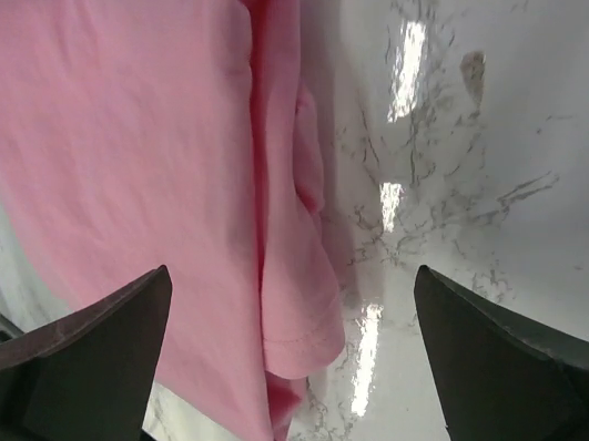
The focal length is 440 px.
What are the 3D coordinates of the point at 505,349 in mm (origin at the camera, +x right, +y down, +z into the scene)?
(43, 26, 87)

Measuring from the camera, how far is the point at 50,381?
3.09 inches

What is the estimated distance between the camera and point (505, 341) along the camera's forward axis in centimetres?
8.6

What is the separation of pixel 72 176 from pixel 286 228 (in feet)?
0.478

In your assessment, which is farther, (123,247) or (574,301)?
(123,247)

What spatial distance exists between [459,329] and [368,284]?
0.246ft

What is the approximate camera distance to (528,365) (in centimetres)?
7.8

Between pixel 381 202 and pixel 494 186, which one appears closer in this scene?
pixel 494 186

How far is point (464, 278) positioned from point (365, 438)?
122 millimetres

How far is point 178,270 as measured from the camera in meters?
0.209

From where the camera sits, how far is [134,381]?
0.117 meters

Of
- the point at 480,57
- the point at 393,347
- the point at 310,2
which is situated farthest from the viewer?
the point at 393,347

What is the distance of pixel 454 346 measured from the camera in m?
0.115

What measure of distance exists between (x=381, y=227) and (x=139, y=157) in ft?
0.373

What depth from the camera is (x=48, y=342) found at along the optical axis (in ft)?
0.284

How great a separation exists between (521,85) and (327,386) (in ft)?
0.569

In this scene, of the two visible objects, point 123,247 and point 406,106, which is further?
point 123,247

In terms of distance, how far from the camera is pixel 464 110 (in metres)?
0.134

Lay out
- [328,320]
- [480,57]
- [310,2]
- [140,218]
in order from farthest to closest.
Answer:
[140,218] → [328,320] → [310,2] → [480,57]

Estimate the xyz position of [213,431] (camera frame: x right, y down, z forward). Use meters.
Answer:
(-0.063, 0.165, 0.338)

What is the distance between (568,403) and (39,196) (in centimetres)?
27.6

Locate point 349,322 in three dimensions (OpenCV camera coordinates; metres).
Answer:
(0.026, 0.048, 0.201)

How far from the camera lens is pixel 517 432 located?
0.270ft
